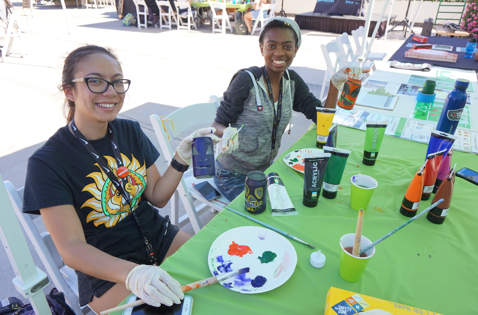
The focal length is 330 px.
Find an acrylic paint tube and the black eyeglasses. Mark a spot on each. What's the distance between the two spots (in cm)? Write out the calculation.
Acrylic paint tube: at (446, 195), depth: about 85.8 cm
Black eyeglasses: at (104, 84), depth: about 95.8 cm
Offset across the image: about 96.5 cm
Depth offset = 95.8 - 85.8 = 10.0 cm
Total distance = sqrt(offset across the image^2 + depth offset^2) = sqrt(96.5^2 + 10.0^2) = 97.0 cm
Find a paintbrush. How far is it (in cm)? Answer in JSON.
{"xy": [272, 227], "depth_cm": 86.1}
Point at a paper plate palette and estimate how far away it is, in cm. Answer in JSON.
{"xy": [253, 256], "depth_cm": 79.3}
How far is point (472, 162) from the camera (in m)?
1.18
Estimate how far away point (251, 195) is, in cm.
89.7
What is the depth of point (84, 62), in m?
0.94
